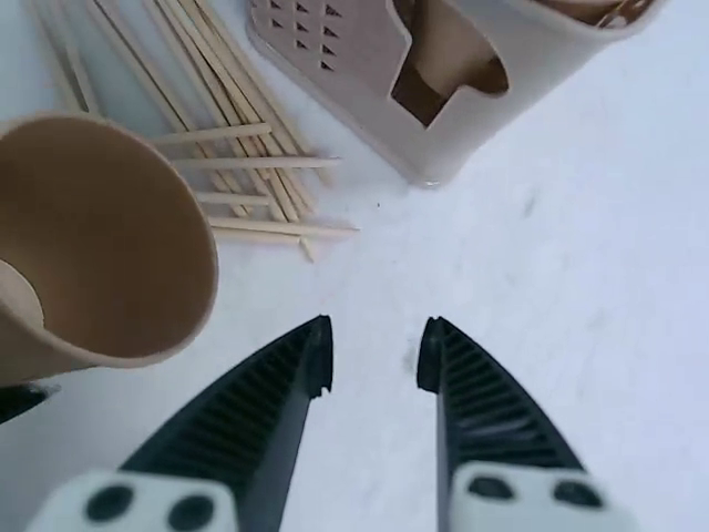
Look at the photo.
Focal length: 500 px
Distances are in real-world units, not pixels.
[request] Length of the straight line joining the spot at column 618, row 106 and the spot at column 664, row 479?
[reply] 21.8 cm
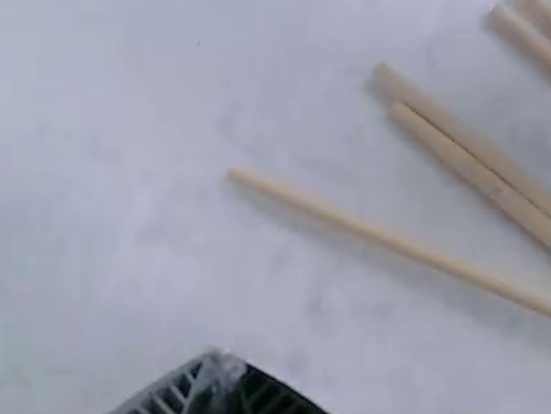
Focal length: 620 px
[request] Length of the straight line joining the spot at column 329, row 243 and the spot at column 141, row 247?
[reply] 5.2 cm
